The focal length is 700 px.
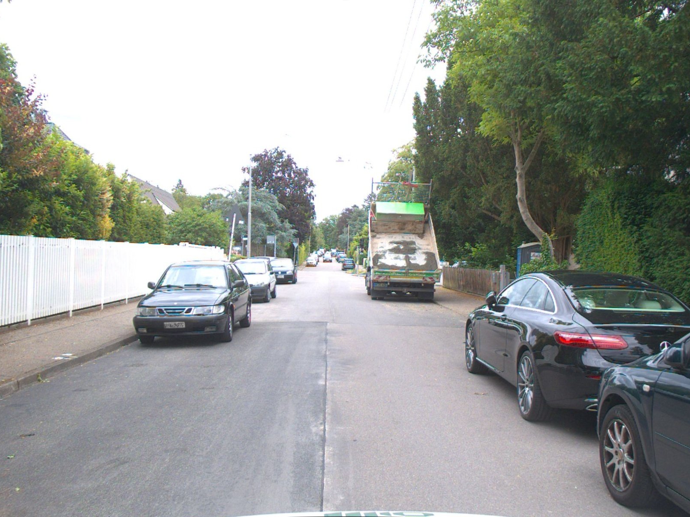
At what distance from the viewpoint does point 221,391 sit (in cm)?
809

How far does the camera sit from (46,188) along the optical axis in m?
13.2

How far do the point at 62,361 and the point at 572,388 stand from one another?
7018 millimetres

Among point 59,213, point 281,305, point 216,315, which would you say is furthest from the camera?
point 281,305

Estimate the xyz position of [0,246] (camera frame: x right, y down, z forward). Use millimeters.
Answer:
(-5903, -196, 11916)

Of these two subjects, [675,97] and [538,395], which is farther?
[675,97]

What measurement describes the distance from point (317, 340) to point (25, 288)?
5507 mm

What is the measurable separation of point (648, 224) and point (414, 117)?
16057mm

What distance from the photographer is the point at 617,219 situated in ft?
44.9

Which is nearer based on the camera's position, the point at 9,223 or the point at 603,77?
the point at 603,77

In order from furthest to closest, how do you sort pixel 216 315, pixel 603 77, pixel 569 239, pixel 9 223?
pixel 569 239, pixel 9 223, pixel 216 315, pixel 603 77

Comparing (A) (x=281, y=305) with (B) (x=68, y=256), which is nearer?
(B) (x=68, y=256)

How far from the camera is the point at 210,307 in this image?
1213cm

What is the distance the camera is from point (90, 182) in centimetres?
1604

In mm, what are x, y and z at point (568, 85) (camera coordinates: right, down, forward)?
(3222, -2381, 10023)

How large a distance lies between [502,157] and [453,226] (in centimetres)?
568

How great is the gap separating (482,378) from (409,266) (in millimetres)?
15783

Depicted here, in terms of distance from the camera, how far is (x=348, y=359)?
10.8m

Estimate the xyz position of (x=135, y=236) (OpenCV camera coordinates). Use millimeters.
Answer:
(-6308, -625, 20945)

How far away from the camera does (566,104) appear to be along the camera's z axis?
1056 centimetres

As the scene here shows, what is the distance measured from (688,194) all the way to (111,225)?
43.7 feet

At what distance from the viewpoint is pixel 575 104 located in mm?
10786

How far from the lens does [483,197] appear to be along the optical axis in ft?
81.0
